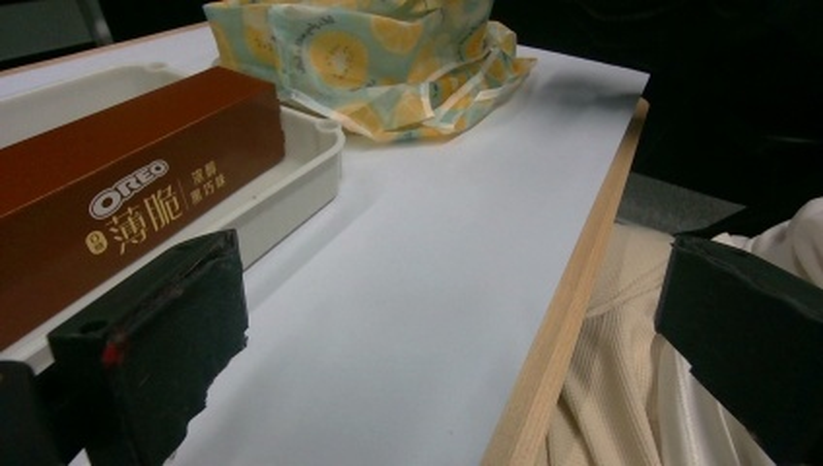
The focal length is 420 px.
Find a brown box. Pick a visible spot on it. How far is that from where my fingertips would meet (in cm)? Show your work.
Where the fingertips would meet: at (449, 257), depth ≈ 11.2 cm
Brown box: at (109, 179), depth ≈ 19.0 cm
Ahead = object depth − fingertip depth = 19.0 − 11.2 = 7.8 cm
Right of the fingertips ≈ -14.7 cm
Down from the fingertips ≈ -3.1 cm
Total distance = √(ahead² + right² + down²) = √(7.8² + (-14.7)² + (-3.1)²) = 16.9 cm
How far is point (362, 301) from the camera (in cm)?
20.9
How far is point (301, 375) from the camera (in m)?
0.176
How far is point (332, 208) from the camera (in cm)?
26.2
